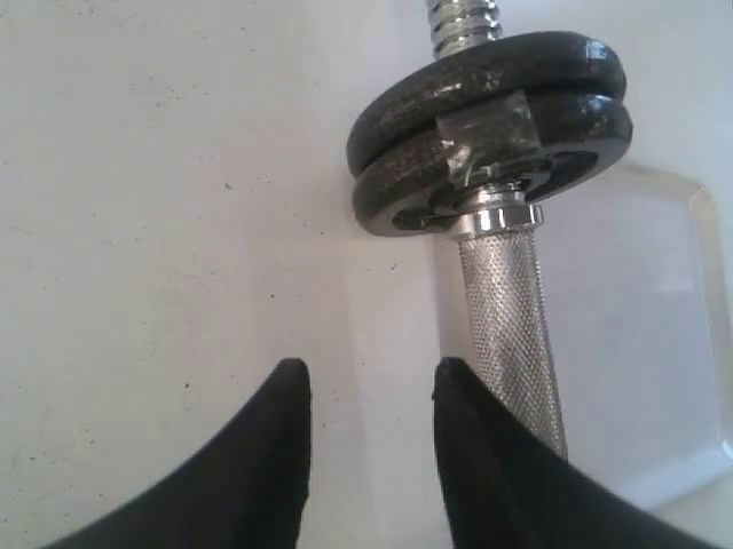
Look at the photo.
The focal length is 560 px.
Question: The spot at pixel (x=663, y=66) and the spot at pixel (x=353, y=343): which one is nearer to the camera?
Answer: spot at pixel (x=353, y=343)

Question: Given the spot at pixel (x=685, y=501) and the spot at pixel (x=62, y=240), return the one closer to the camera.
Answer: spot at pixel (x=62, y=240)

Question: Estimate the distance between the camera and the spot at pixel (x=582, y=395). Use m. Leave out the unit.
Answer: 0.290

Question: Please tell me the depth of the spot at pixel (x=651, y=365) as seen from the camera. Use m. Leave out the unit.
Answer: 0.342

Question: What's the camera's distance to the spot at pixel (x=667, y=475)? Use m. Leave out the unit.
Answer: 0.329

